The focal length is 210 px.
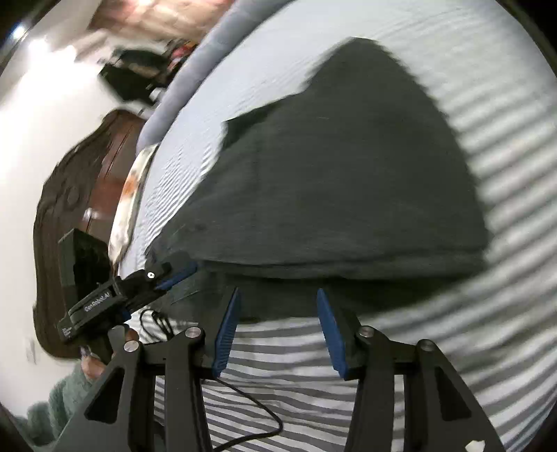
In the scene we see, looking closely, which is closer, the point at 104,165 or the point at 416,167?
the point at 416,167

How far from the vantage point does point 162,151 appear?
867 millimetres

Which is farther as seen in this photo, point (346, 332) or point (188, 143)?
point (188, 143)

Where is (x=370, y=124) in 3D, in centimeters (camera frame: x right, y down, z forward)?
(7.7, -9.1, 14.5)

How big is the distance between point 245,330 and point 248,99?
14.34 inches

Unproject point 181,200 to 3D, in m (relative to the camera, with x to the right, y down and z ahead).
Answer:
(-0.201, -0.077, 0.417)

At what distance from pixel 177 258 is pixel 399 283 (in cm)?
19.0

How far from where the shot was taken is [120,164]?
50.16 inches

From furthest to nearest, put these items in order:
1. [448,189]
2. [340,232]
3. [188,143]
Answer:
[188,143], [340,232], [448,189]

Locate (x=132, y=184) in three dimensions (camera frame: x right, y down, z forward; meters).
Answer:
(-0.737, -0.266, 0.896)

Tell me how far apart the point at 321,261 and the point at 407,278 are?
2.55 inches

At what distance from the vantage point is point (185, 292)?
0.297 meters

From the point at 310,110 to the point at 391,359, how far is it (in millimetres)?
222

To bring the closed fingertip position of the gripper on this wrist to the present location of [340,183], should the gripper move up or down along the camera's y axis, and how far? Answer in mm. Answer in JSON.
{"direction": "up", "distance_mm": 78}

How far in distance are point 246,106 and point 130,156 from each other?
5.188 ft

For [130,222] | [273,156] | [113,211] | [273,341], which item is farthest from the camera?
[113,211]

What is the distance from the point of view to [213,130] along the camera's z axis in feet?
1.284

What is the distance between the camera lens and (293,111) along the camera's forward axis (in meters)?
0.212

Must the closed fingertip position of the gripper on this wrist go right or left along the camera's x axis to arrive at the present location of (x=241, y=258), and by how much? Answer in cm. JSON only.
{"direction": "left", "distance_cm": 3.6}

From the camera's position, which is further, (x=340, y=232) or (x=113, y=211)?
(x=113, y=211)

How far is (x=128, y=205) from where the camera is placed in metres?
0.843

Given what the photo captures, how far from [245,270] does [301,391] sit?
130 mm

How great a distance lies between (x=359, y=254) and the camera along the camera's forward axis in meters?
0.137

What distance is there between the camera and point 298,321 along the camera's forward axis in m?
0.174

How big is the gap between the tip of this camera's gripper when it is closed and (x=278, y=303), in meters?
0.065

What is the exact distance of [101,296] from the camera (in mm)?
132

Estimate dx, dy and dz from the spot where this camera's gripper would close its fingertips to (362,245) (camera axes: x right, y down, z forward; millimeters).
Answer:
(57, -31, 6)
